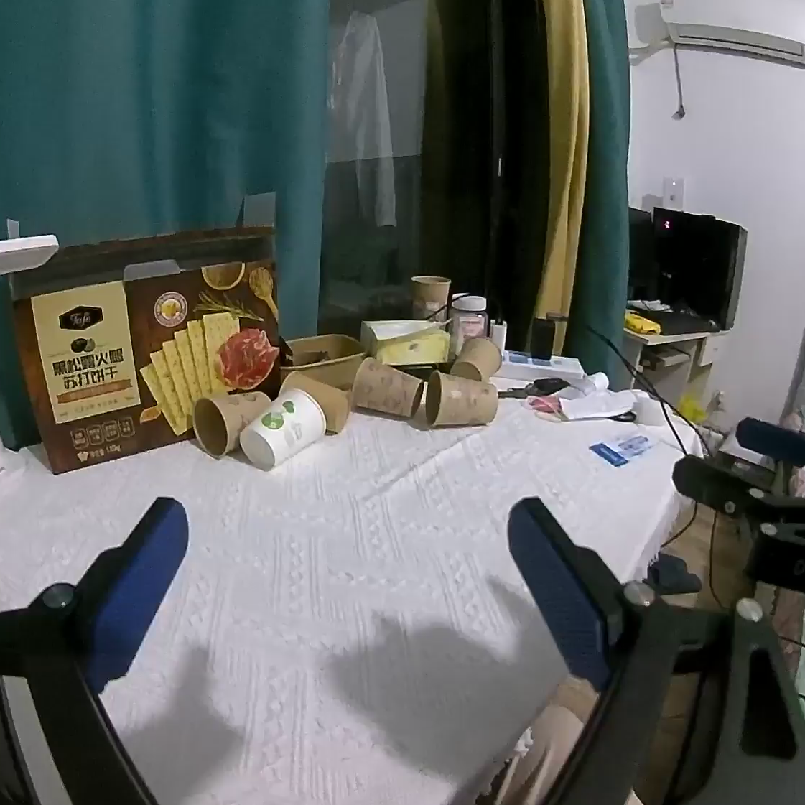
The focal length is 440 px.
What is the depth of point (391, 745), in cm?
20.1
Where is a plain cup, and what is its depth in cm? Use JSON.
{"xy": [480, 359], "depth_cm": 67.8}
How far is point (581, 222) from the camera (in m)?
1.06
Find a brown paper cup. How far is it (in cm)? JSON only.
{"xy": [217, 417], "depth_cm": 52.1}
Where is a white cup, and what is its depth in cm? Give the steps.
Position in the image: (293, 421)
Edge pixels: (252, 462), (316, 400)
Span in pixels = √((316 - 252)² + (462 - 400)²) = 89 px
Physical span ≈ 10.3 cm
Depth = focal length · physical span / span in pixels = 440 · 10.3 / 89 = 50.9 cm
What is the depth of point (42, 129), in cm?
39.1
